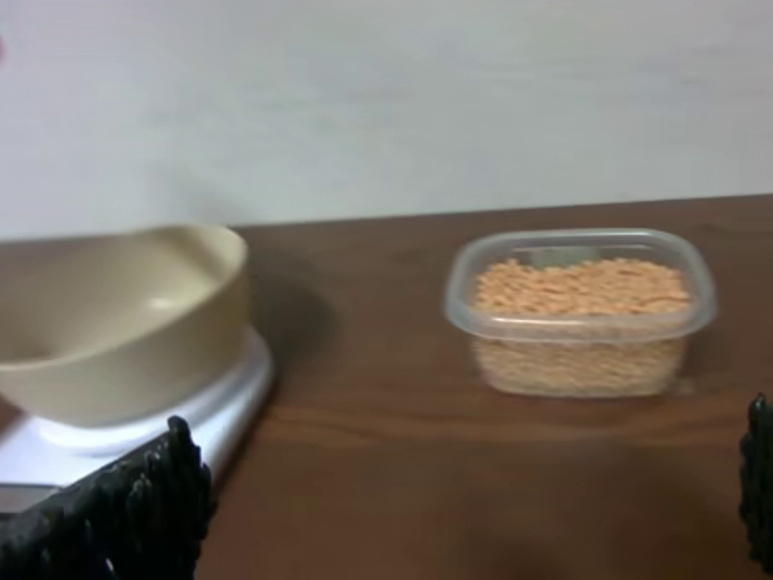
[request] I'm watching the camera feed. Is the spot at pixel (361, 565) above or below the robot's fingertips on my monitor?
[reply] The spot at pixel (361, 565) appears below the robot's fingertips in the image.
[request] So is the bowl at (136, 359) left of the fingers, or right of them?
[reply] My answer: left.
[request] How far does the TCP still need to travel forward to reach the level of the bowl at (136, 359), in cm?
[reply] I'd say 16.9 centimeters.
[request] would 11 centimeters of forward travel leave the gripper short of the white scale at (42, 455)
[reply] Yep.
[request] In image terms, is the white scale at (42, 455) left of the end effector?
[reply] Yep.
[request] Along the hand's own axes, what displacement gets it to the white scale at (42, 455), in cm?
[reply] The gripper should go 25.6 centimeters to the left, 16.4 centimeters down and 17.9 centimeters forward.
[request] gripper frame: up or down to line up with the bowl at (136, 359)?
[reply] To aim directly at the bowl at (136, 359), the end effector must shift, in its own frame, down.
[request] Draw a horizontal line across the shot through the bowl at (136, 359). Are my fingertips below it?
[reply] Yep.
